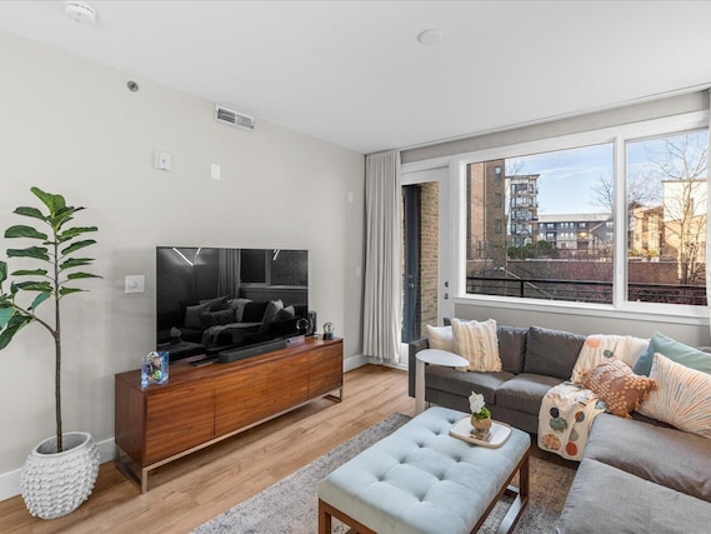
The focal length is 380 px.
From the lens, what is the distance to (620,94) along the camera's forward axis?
2.98 metres

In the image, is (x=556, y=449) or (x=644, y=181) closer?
(x=556, y=449)

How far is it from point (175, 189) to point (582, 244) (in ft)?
11.9

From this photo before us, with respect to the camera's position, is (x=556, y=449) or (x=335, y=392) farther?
(x=335, y=392)

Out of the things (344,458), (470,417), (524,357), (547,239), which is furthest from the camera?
(547,239)

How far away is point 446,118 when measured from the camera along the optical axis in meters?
3.52

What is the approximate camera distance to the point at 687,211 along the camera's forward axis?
3.13 metres

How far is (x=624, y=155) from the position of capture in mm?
3271

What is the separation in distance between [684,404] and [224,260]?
9.93 feet

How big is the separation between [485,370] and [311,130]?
282 cm

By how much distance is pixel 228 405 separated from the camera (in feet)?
8.61

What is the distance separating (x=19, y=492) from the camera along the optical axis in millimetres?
2183

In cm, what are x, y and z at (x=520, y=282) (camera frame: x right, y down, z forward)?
(172, 16, 395)

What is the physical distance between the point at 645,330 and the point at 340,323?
9.49 feet

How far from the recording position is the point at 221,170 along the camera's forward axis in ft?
10.5

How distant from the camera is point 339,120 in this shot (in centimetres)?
358

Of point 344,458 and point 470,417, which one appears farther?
point 344,458

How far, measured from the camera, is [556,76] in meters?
2.70

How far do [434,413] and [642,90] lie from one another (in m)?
2.91

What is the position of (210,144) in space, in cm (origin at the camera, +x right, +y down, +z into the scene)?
(-120, -101, 312)

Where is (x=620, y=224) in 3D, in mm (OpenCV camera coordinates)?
(2287, -366, 3282)

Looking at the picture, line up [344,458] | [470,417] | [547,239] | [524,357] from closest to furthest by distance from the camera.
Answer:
[470,417]
[344,458]
[524,357]
[547,239]

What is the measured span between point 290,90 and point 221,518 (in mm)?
2850
